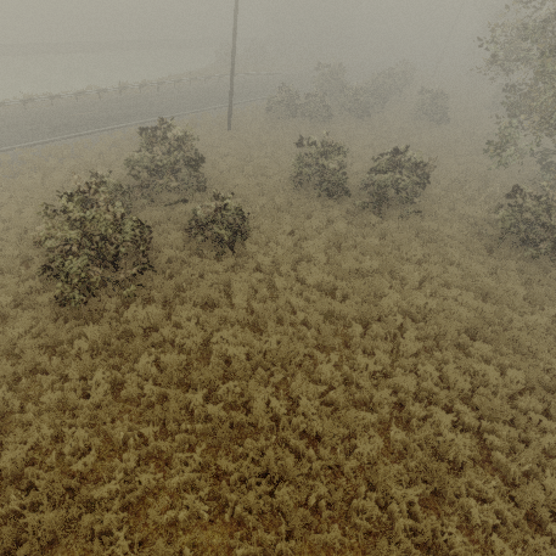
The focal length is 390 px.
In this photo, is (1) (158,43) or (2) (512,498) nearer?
(2) (512,498)

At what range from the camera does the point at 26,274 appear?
11.7m

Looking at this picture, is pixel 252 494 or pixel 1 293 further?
pixel 1 293

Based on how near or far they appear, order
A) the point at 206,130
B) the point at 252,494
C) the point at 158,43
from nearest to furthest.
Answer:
the point at 252,494, the point at 206,130, the point at 158,43

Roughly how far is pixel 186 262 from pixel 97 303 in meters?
3.49

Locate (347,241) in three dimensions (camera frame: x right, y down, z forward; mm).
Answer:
(2710, -1544, 15795)

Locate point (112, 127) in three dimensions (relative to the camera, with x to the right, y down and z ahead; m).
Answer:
(-11.06, -10.11, 24.26)

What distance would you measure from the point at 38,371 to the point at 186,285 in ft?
15.9

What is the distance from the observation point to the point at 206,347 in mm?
10760

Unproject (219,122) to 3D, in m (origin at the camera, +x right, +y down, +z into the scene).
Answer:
(-4.33, -11.50, 27.32)

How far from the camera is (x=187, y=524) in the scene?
7.42 meters

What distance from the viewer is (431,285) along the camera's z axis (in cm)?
1361

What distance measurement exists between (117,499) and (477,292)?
12307 mm

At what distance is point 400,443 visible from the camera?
9.24 meters

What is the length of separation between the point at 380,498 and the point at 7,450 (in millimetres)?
7427

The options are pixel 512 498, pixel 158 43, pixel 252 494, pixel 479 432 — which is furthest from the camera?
pixel 158 43

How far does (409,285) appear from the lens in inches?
537

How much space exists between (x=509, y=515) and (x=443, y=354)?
12.7 feet

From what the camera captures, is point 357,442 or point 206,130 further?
point 206,130

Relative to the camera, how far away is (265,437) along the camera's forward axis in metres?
8.85

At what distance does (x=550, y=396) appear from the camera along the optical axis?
10.5 meters
